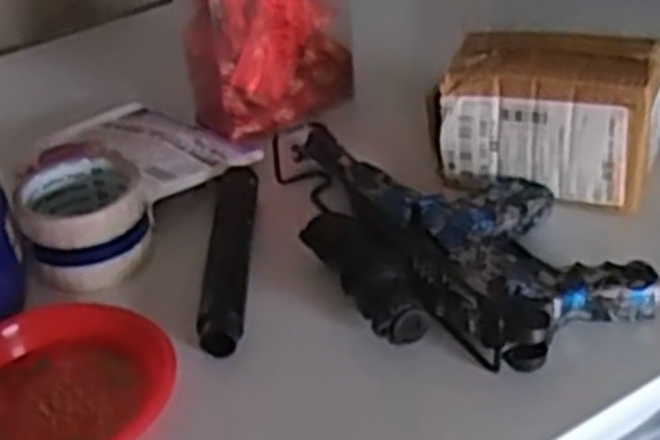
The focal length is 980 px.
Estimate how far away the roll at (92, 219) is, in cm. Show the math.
Opposite edges: (85, 144), (84, 294)
Actual size ~ 10.7 cm
Size in the image = sqrt((85 - 84)**2 + (294 - 144)**2) = 150 px
Depth = focal length * actual size / size in the image = 980 * 10.7 / 150 = 69.9 cm
